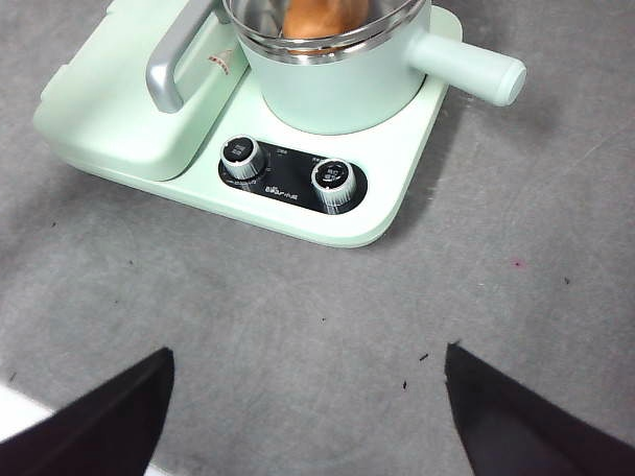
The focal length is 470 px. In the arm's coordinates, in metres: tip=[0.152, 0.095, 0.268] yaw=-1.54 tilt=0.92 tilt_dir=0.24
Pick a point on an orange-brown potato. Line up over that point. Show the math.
Orange-brown potato: at (316, 16)
Going straight down, the gripper lands at: (400, 462)
Gap right in the image ≈ -0.022 m
Gap up in the image ≈ 0.293 m
Image right, in the arm's axes = (cos(yaw), sin(yaw)) = (cos(-1.54), sin(-1.54)) = (0.031, -1.000)
Image up, in the arm's axes = (-sin(yaw), cos(yaw)) = (1.000, 0.031)
Move = gap right × image right + gap up × image up = -0.022 × (0.031, -1.000) + 0.293 × (1.000, 0.031) = (0.292, 0.031) m
New position = tip + move = (0.152, 0.095) + (0.292, 0.031) = (0.444, 0.126) m
Distance to move = √(0.292² + 0.031²) = 0.294 m
Lined up already (within 0.02 m)? 0.294 ≥ 0.02, so no
